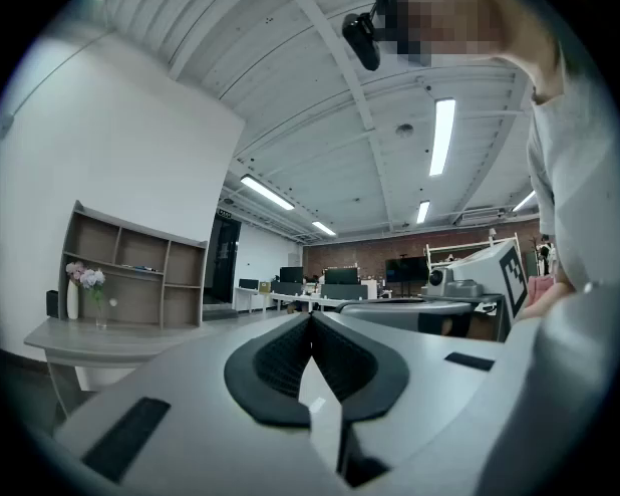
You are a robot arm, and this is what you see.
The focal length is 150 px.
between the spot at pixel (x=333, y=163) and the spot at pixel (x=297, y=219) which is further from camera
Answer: Farther: the spot at pixel (x=297, y=219)
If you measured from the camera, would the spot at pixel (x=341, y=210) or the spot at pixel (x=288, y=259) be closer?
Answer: That would be the spot at pixel (x=341, y=210).
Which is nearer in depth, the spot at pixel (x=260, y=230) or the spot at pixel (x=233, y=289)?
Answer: The spot at pixel (x=233, y=289), by the look of it.
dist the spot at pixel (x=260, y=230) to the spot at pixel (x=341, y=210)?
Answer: Looks like 2.78m.
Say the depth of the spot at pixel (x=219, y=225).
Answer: 4.26m from the camera.
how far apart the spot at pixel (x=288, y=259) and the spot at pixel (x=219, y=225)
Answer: About 2.69m, straight-line.
